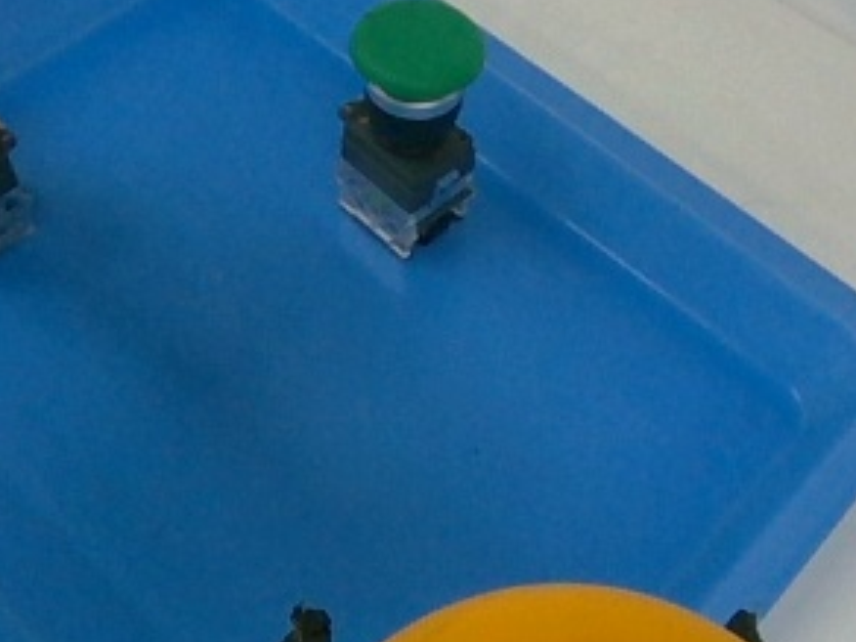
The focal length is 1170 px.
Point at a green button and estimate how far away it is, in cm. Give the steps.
Position in the image: (417, 51)
Edges: (350, 49), (485, 49)
Span in pixels = 485 − 350 = 135 px
Actual span ≈ 3.8 cm
Distance from the camera = focal length × actual span ÷ span in pixels = 1170 × 3.8 ÷ 135 = 32.9 cm
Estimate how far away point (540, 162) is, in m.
0.390
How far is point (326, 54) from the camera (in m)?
0.426
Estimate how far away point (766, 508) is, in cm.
32.7
